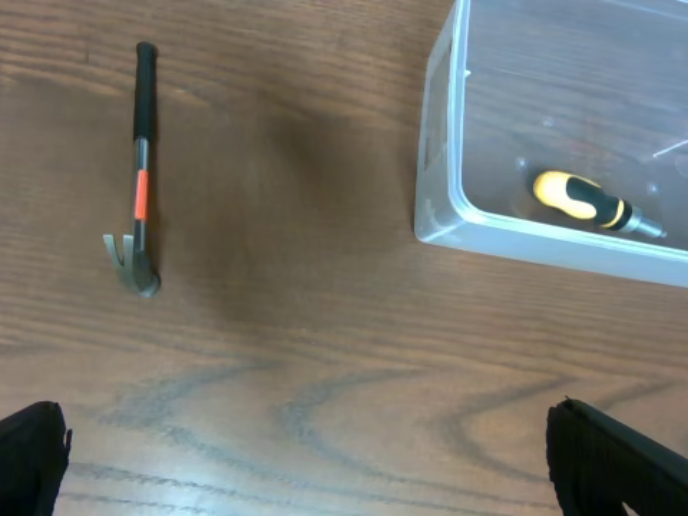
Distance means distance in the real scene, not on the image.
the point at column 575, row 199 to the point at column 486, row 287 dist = 9.1 centimetres
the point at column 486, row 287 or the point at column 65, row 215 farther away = the point at column 486, row 287
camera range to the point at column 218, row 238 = 32.1 centimetres
